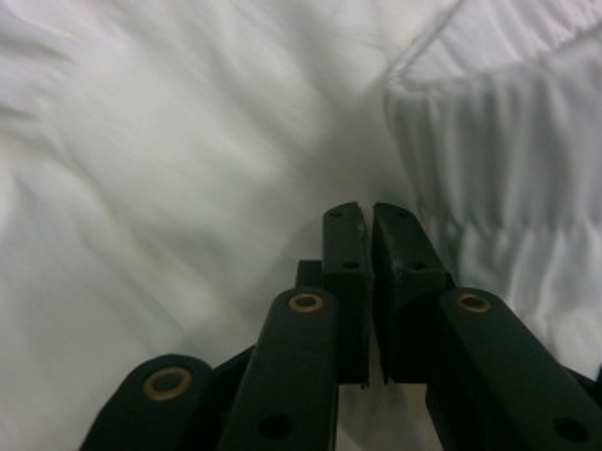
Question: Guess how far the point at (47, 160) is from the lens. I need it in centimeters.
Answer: It's roughly 14 centimeters from the lens.

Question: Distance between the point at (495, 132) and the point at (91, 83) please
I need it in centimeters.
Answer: They're about 14 centimeters apart.

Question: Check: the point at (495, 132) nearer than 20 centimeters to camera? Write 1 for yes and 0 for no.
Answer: 1

